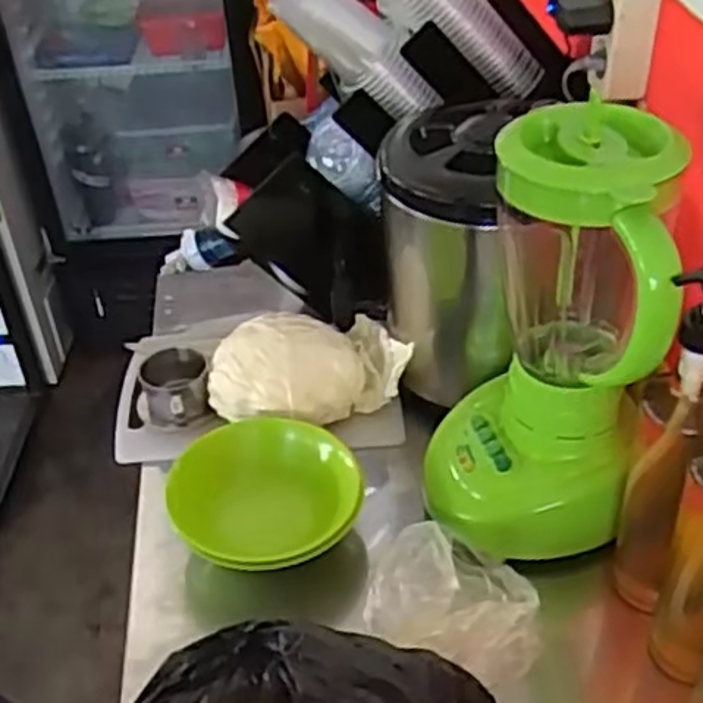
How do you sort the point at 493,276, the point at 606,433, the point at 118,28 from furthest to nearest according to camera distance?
the point at 118,28, the point at 493,276, the point at 606,433

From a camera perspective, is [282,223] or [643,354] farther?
[282,223]

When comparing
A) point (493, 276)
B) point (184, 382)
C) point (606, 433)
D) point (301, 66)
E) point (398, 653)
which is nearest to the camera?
point (398, 653)

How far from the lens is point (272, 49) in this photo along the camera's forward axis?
5.552 ft

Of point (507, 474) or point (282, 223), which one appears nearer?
point (507, 474)

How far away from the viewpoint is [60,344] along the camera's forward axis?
2.15 m

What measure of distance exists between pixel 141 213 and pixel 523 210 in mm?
1620

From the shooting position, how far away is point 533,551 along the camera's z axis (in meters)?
0.78

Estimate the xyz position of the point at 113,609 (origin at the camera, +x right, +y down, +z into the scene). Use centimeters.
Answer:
(-43.9, 47.7, 166.3)

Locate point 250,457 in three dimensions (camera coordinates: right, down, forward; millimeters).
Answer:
(-94, 98, 837)

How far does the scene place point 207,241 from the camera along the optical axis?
1.37 m

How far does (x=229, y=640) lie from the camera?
2.040ft

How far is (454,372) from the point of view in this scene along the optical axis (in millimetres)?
980

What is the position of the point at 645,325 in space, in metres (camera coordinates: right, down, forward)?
(0.206, -0.018, 0.628)

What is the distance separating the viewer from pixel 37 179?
6.607 feet

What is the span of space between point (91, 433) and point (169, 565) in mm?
1366

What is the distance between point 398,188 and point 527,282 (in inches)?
5.76

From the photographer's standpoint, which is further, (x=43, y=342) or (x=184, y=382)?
(x=43, y=342)

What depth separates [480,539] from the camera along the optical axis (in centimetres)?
78.8

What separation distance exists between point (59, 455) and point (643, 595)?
1617 mm

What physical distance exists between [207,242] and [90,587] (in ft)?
2.42

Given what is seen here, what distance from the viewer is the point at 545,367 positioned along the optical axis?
747 mm

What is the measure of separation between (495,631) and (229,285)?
27.87 inches
